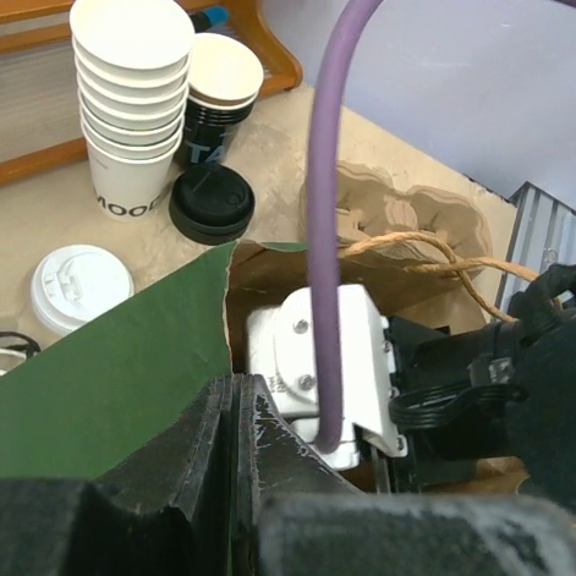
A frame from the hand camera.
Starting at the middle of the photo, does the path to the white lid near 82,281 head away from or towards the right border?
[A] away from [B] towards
A

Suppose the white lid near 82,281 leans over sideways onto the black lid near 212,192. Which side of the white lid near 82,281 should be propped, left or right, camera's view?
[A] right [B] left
A

